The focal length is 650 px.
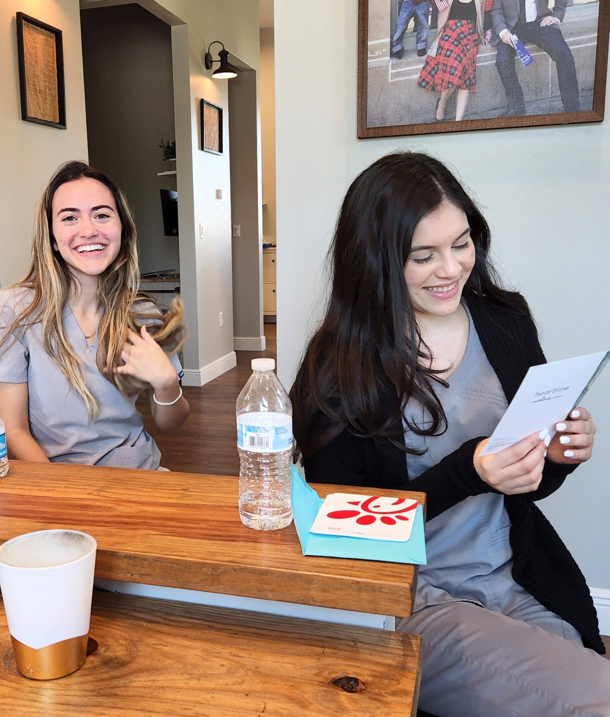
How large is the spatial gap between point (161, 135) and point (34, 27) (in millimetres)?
2904

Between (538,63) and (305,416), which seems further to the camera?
(538,63)

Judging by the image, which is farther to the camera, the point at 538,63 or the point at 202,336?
the point at 202,336

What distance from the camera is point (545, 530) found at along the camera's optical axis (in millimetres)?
1156

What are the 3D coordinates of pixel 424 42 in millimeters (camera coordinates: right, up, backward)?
(316, 837, -1686)

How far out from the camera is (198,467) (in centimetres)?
330

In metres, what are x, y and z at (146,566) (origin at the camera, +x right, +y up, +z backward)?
(-0.19, -0.24, -0.77)

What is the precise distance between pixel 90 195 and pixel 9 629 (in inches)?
41.3

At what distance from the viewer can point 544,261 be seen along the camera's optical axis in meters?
1.77

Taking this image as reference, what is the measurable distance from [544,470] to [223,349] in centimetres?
460

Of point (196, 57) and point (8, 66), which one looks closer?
point (8, 66)

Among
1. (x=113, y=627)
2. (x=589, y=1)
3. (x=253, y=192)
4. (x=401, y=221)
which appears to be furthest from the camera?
(x=253, y=192)

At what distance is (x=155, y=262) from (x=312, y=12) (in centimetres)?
469

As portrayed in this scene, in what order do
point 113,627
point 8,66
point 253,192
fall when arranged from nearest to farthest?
1. point 113,627
2. point 8,66
3. point 253,192

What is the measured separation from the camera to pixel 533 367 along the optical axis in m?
0.79

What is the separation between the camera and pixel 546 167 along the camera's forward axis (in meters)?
1.71

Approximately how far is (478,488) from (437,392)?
238mm

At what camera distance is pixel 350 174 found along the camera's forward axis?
1862 mm

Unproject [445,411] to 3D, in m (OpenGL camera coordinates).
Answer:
(0.26, -0.10, -1.20)

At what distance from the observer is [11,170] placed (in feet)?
10.2

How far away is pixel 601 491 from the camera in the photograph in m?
1.85

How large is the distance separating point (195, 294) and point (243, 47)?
2.32 meters

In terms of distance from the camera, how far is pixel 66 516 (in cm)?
89
